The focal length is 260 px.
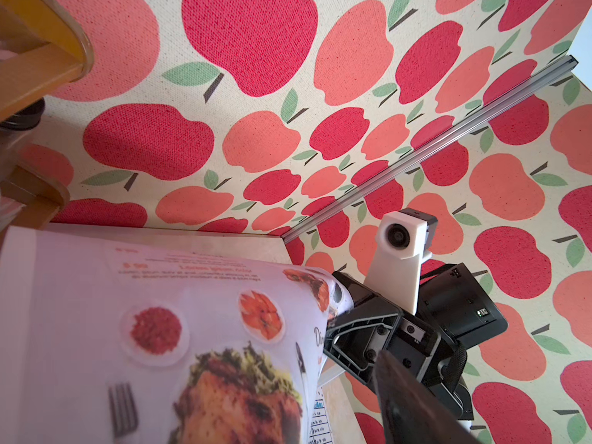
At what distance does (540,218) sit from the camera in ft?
2.48

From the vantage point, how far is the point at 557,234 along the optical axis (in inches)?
29.18

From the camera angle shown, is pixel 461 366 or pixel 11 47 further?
pixel 461 366

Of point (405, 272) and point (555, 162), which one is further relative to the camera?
point (555, 162)

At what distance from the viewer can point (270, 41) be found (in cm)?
31.6

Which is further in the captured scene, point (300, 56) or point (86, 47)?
point (300, 56)

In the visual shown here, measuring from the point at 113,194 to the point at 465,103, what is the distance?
877 millimetres

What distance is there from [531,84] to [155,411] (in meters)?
1.06

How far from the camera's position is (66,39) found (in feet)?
0.51

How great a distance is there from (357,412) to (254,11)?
1.06 meters

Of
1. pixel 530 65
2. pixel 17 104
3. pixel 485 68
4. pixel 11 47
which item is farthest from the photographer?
pixel 530 65

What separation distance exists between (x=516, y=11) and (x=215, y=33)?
0.59 meters

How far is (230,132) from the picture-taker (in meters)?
0.41

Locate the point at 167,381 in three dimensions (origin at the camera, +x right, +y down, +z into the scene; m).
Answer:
(-0.035, 0.040, 0.068)

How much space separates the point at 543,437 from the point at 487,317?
30.89 inches

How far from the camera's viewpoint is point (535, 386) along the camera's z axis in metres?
0.74

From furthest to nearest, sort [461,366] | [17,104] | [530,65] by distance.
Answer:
[530,65] > [461,366] > [17,104]

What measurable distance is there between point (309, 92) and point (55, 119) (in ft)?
1.14

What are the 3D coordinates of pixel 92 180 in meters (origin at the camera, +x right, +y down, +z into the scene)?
(-0.298, -0.057, 0.353)

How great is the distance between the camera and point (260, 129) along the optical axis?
449 millimetres

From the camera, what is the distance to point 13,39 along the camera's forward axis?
0.473ft

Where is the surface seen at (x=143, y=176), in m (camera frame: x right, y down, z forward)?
(-0.247, -0.070, 0.398)

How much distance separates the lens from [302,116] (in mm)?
475
